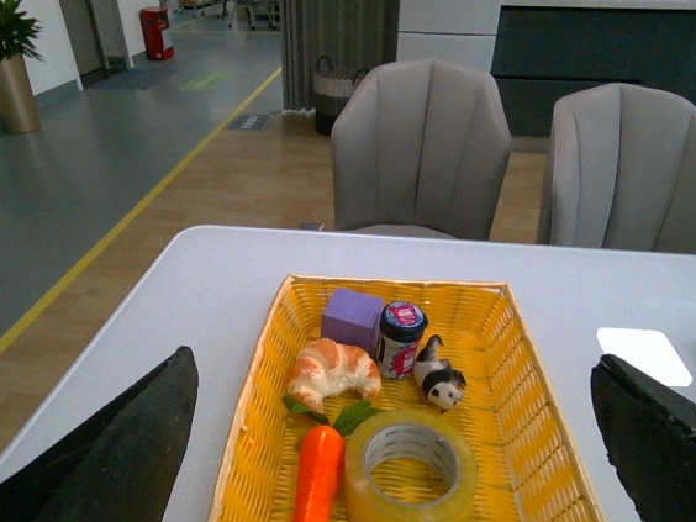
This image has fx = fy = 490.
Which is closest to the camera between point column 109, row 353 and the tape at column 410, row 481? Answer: the tape at column 410, row 481
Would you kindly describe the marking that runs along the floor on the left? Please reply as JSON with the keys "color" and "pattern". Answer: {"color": "yellow", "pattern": "straight line"}
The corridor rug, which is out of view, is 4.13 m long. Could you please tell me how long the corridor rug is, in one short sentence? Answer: The corridor rug is 4.13 m long.
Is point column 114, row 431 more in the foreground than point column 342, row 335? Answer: yes
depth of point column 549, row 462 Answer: about 42.1cm
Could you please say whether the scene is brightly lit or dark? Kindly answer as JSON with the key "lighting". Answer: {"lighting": "brightly lit"}
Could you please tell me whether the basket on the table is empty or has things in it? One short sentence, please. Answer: The basket has several things in it.
